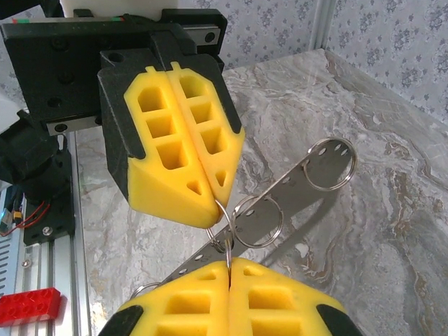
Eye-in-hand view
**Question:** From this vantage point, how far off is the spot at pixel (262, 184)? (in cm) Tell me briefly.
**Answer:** 48.5 centimetres.

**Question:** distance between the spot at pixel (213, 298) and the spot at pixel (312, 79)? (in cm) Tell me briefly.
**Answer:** Roughly 73.5 centimetres in a straight line.

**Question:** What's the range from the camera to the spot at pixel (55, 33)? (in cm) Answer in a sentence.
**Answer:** That's 10.5 centimetres.

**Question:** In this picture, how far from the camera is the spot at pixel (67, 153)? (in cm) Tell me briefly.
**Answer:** Around 54.6 centimetres.

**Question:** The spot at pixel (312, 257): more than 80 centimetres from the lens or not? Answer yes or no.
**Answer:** no

